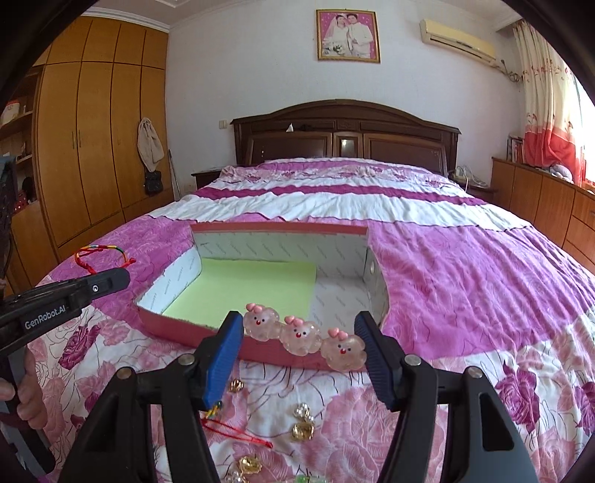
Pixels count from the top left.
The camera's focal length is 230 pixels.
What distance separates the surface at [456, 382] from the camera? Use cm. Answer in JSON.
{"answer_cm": 5.9}
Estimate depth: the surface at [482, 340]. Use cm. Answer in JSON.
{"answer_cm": 18.9}
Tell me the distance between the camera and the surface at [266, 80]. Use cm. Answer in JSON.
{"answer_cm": 156.8}
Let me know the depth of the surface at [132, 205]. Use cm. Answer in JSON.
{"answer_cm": 168.9}
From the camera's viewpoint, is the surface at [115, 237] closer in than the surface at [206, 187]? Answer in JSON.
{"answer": true}
